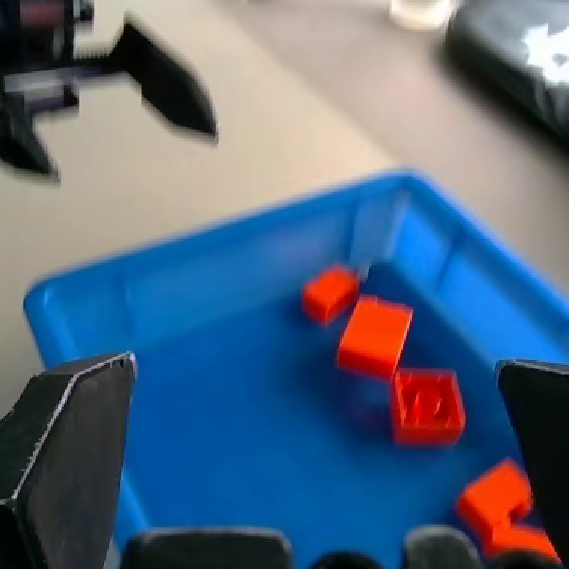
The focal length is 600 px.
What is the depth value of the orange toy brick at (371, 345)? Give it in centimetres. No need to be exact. Roughly 29 cm from the viewpoint.
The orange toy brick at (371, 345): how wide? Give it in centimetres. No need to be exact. 3 cm or so.
